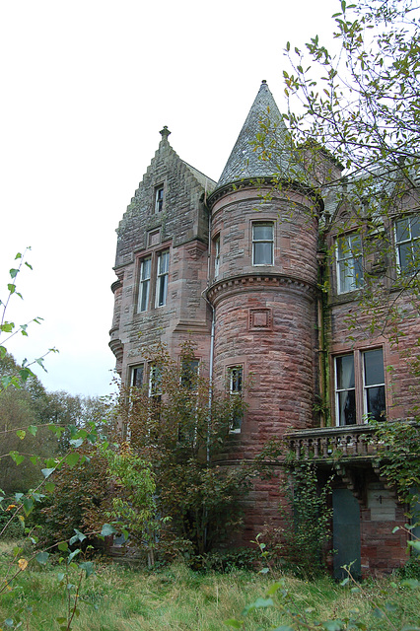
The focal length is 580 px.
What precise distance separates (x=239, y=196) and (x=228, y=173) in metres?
1.33

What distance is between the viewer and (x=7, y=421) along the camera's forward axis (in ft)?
116

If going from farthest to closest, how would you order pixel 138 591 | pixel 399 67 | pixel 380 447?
pixel 380 447 → pixel 138 591 → pixel 399 67

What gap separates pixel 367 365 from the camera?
1678 cm

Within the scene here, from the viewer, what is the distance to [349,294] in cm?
1759

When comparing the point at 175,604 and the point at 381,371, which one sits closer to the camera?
the point at 175,604

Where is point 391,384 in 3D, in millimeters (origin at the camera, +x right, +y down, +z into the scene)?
(4865, 1833, 15602)

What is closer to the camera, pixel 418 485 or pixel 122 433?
pixel 418 485

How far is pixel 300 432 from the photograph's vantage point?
15.4 metres

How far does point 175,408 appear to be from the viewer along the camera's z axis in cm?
1572

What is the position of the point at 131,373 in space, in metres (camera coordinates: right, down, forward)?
(-2.79, 2.05, 20.73)

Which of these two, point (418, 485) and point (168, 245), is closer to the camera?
point (418, 485)

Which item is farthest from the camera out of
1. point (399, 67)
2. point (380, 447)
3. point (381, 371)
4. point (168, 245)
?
point (168, 245)

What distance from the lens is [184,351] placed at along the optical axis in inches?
674

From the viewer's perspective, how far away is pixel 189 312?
63.6 feet

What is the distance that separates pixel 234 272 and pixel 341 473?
678 centimetres

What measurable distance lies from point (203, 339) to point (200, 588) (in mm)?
8812

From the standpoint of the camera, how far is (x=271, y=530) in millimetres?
14305

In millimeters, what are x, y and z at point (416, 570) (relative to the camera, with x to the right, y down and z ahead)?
(4376, 5400, 12359)

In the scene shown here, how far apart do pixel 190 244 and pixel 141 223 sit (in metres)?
3.38

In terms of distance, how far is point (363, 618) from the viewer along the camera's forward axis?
6852mm

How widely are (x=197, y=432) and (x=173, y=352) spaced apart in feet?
13.2

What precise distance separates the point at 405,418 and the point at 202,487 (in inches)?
209
